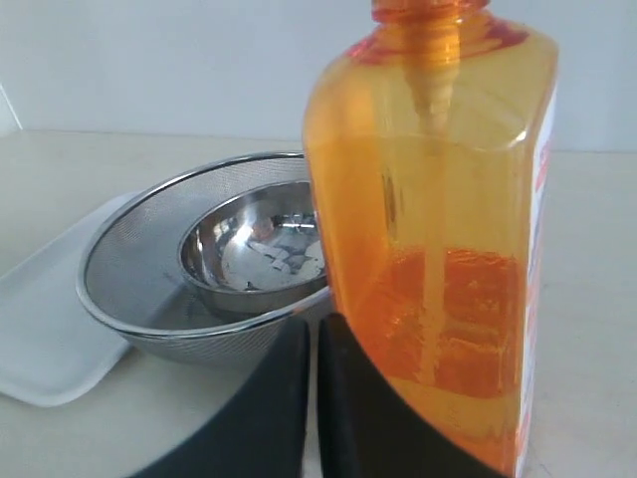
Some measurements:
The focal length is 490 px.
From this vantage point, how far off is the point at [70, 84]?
That's 788 mm.
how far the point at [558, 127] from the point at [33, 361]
I get 512 mm.
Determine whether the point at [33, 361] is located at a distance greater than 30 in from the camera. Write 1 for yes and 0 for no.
0
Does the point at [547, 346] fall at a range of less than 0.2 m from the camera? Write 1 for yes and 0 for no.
0
